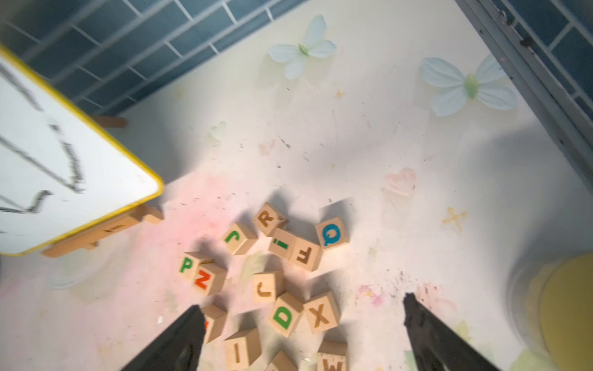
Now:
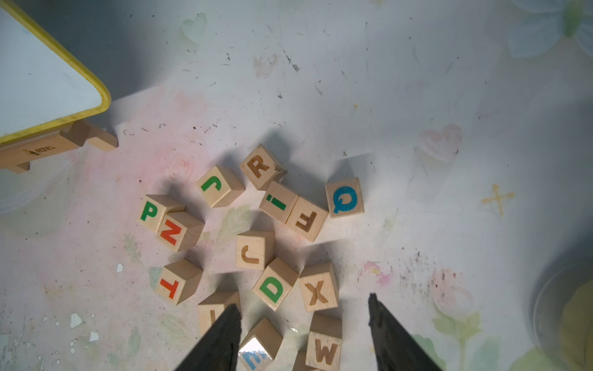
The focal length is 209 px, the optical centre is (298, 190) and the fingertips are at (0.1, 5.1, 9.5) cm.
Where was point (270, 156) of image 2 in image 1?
[274, 209]
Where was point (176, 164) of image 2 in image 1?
[206, 226]
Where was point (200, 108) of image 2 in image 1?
[223, 183]
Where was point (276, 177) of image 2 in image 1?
[280, 225]
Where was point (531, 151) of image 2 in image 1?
[470, 178]
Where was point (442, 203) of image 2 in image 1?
[411, 228]
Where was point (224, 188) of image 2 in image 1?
[241, 238]
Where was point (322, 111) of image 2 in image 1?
[309, 172]
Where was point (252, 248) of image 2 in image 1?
[265, 284]
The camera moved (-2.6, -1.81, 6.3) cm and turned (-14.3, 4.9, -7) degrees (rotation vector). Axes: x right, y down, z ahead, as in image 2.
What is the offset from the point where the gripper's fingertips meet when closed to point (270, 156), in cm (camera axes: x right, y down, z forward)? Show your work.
In image 1: (274, 209)
Lens distortion: small
With the camera's turn undone = (274, 209) rotated by (14.3, -4.9, 7) degrees = (256, 152)
Disparity in x = 256 - 270 = -14 px
Pixels from centre = 256 - 298 = -42 px
Depth = (focal length * move right - pixels from centre * move ahead) / disparity = (209 * (-2.6) - (-42) * 6.3) / (-14) = (-543.4 - (-264.6)) / (-14) = -278.8 / (-14) = 19.9 cm
Right of the camera ~ -2.6 cm
Down from the camera ~ -3.0 cm
From the fingertips = (right, down, depth) - fingertips = (-2.6, -3.0, 19.9) - (0.1, 5.1, 9.5) = (-2.7, -8.1, 10.4) cm
Between the fingers? no
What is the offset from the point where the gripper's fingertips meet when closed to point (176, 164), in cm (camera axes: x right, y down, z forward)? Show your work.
In image 1: (206, 226)
Lens distortion: small
With the camera's turn undone = (206, 226) rotated by (14.3, -4.9, 7) degrees = (184, 161)
Disparity in x = 184 - 176 = 8 px, too small to triangulate
Depth ~ 24.8 cm
Right of the camera ~ -14.5 cm
Down from the camera ~ -2.9 cm
From the fingertips = (right, down, depth) - fingertips = (-14.5, -2.9, 24.8) - (0.1, 5.1, 9.5) = (-14.6, -8.0, 15.3) cm
Between the fingers? no
